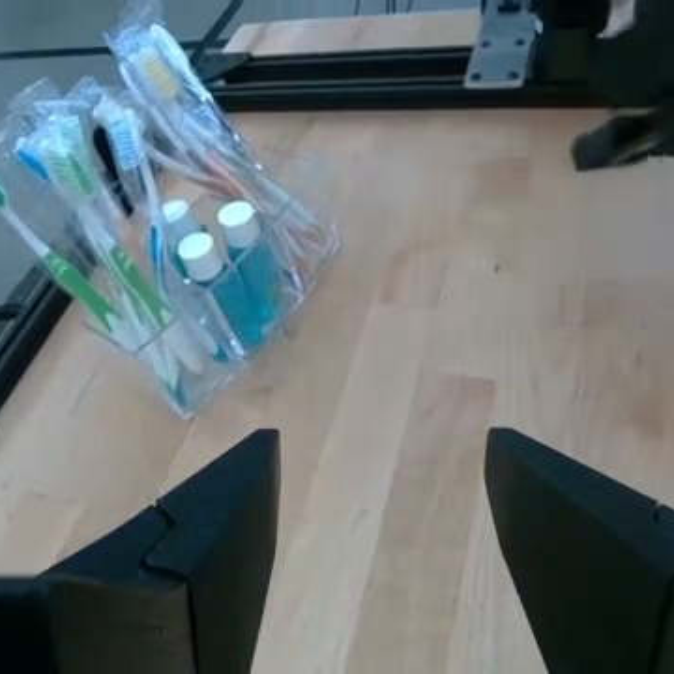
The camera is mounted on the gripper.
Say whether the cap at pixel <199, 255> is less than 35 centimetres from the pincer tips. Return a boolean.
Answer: True
